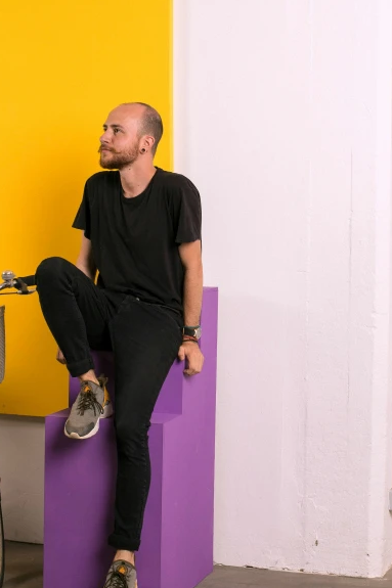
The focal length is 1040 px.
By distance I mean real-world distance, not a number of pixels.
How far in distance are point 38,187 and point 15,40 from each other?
593 millimetres

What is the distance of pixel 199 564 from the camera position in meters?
3.69

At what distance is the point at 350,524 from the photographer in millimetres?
3751

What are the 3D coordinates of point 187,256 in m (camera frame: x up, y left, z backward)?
(0.13, 0.03, -3.54)

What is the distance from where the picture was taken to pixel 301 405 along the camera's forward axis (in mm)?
3806

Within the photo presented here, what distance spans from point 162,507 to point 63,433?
409 millimetres

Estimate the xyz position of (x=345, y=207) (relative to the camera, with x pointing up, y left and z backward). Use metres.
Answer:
(0.31, -0.54, -3.73)

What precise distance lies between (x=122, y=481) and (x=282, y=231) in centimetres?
114

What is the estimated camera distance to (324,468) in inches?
149

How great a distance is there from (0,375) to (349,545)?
140cm

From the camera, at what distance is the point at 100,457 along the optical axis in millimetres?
3382

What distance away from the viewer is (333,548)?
149 inches

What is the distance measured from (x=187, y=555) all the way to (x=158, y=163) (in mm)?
1424

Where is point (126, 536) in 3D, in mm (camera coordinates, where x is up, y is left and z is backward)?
(-750, 215, -3221)

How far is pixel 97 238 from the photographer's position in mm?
3657

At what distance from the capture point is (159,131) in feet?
11.9

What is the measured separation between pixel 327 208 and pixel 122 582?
1.49m

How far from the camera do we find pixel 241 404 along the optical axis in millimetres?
3888
